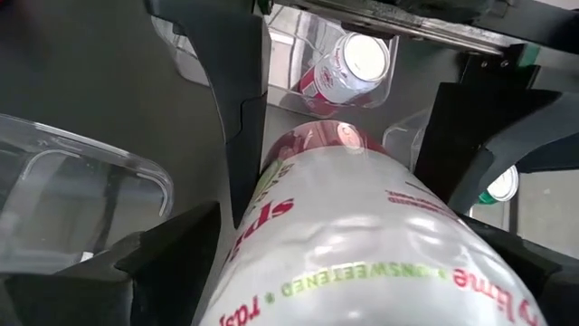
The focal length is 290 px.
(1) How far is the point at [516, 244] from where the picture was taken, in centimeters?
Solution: Roughly 7.1 centimeters from the viewpoint.
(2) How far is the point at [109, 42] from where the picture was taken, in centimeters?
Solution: Roughly 33.9 centimeters from the viewpoint.
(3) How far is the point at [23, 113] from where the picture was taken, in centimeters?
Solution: Roughly 30.5 centimeters from the viewpoint.
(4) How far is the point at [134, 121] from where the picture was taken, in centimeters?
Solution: Roughly 34.2 centimeters from the viewpoint.
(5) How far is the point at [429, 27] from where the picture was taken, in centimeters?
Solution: Roughly 10.1 centimeters from the viewpoint.
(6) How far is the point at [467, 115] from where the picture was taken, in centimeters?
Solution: Roughly 11.2 centimeters from the viewpoint.
